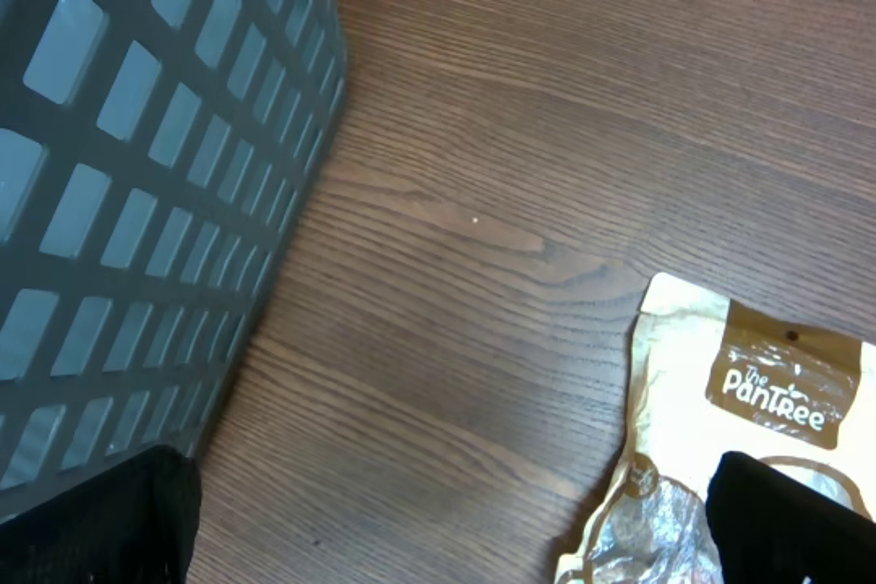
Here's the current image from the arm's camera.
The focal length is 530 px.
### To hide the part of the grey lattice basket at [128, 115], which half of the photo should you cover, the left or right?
left

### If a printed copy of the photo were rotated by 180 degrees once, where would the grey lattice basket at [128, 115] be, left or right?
right

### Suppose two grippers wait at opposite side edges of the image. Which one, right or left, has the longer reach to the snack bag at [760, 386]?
left

